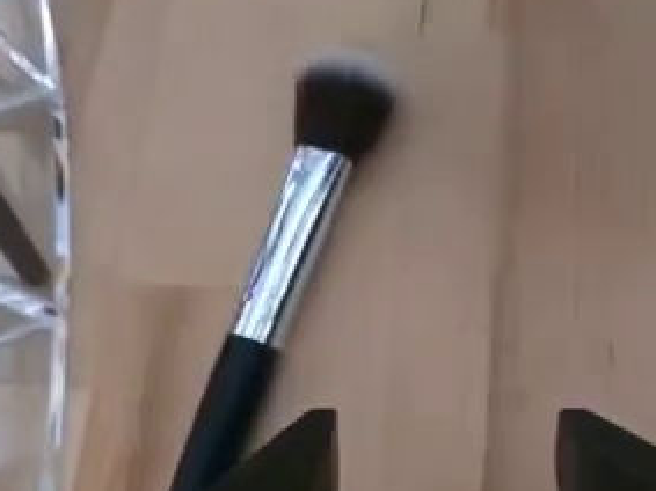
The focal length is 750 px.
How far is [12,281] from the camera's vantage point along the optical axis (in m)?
0.196

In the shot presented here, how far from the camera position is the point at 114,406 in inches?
6.78

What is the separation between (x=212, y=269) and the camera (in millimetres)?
179

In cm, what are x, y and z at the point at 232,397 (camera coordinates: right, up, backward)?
(-1.9, -3.2, -15.5)

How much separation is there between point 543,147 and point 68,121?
126 millimetres

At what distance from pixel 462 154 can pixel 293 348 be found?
58 millimetres

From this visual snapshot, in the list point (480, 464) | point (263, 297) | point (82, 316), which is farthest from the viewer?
point (82, 316)

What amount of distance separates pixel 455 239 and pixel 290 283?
0.121ft

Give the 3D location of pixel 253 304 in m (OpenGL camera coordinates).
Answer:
(-0.016, -0.013, -0.162)

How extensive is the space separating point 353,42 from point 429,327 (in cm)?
7.8

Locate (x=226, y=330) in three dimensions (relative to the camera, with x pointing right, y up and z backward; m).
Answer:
(-0.023, -0.019, -0.171)

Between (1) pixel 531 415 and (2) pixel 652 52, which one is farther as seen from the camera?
(2) pixel 652 52

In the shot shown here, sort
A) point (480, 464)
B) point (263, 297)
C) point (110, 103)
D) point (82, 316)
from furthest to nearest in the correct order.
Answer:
1. point (110, 103)
2. point (82, 316)
3. point (263, 297)
4. point (480, 464)

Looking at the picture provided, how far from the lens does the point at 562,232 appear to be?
156 mm

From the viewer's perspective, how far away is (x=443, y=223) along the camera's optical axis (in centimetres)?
16.5

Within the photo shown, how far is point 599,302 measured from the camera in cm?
14.7

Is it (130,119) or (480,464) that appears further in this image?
(130,119)

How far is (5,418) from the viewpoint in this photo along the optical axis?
0.180m

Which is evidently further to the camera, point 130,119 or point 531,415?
point 130,119

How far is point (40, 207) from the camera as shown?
0.202 meters

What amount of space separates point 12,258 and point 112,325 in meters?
0.038

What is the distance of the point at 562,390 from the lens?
5.61 inches

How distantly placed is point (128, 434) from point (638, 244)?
0.386ft
